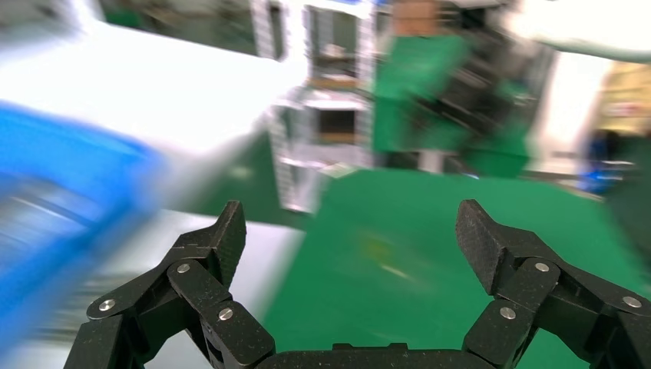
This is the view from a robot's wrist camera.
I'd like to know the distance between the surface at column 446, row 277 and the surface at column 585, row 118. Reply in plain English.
Estimated: 1632 millimeters.

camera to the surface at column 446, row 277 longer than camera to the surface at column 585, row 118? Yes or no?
no

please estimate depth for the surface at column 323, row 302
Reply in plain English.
I'd estimate 532 millimeters.

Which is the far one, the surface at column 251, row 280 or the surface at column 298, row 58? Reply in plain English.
That would be the surface at column 251, row 280.

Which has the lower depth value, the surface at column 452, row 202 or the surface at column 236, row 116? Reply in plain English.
The surface at column 236, row 116 is in front.

